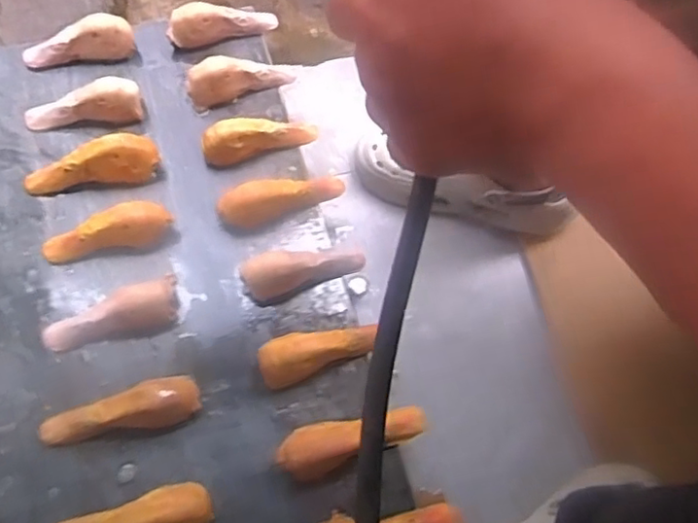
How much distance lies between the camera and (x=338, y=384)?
617mm

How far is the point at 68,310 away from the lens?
633 mm

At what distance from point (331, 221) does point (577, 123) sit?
57.3 cm

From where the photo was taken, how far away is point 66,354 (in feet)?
2.017

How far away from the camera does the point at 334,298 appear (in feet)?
2.404

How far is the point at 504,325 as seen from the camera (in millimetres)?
746

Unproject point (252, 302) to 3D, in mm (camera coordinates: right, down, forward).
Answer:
(-103, 44, 643)

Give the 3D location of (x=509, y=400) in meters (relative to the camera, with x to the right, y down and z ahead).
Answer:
(0.187, 0.162, 0.701)

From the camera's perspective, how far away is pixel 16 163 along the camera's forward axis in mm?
682

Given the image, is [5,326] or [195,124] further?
[195,124]

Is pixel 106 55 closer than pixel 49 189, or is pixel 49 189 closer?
pixel 49 189

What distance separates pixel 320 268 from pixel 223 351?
0.131 metres

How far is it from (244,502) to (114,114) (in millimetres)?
460

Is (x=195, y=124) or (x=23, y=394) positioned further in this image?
(x=195, y=124)

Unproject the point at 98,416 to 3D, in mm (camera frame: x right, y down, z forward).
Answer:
(-237, 147, 570)

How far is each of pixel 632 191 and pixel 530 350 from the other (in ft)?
1.921

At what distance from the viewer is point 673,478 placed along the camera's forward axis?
629 millimetres

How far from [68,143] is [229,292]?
0.872ft

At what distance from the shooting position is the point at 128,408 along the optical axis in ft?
1.881

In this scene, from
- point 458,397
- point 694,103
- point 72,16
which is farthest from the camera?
point 72,16

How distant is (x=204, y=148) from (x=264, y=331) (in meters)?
0.226

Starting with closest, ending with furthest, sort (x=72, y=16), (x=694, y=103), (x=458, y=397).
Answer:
(x=694, y=103), (x=458, y=397), (x=72, y=16)

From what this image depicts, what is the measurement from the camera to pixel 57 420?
57.2cm
